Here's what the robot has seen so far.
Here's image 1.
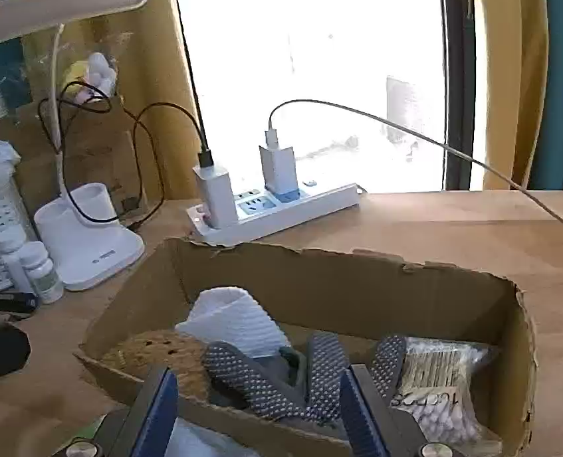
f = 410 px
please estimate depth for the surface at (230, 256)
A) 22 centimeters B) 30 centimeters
B)
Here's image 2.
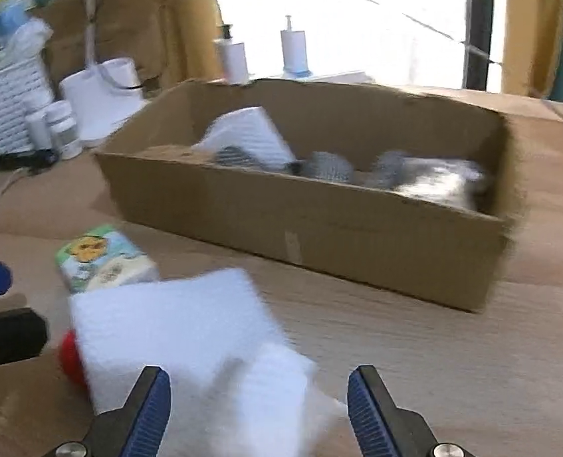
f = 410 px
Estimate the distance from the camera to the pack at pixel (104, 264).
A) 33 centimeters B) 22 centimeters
B)
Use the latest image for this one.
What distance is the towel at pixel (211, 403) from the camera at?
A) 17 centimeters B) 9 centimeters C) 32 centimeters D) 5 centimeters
A)
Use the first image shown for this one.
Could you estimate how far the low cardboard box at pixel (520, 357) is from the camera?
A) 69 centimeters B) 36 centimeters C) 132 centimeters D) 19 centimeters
D)
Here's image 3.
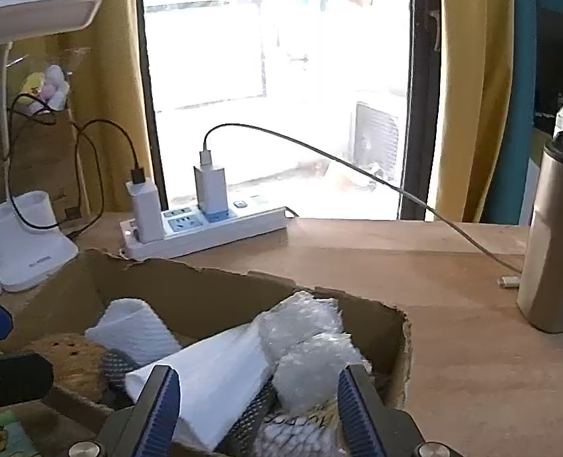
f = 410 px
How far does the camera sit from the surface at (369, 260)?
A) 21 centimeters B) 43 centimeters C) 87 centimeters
B)
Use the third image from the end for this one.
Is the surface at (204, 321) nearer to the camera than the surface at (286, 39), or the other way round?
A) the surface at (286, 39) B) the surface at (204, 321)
B)
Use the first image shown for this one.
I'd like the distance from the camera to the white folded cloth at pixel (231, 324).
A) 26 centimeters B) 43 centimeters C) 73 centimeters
A)
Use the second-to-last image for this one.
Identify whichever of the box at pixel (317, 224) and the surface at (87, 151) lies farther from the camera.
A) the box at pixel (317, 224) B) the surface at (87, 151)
B)
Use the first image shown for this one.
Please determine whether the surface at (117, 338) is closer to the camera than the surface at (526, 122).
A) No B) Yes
B)
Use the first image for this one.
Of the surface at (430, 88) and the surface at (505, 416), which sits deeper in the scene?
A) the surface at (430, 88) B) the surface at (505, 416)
A)
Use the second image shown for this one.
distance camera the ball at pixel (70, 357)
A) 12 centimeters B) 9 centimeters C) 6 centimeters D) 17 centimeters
D)
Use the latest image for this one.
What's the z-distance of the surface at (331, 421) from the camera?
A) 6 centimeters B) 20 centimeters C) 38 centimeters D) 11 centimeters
B)
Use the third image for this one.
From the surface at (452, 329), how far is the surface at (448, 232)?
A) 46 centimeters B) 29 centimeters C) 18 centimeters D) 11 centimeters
C)
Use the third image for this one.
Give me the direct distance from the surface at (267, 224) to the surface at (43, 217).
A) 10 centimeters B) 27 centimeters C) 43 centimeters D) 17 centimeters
B)
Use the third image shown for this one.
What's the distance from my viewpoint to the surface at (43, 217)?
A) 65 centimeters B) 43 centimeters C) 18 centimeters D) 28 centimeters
B)
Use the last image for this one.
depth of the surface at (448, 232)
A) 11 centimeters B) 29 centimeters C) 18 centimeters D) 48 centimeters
D)
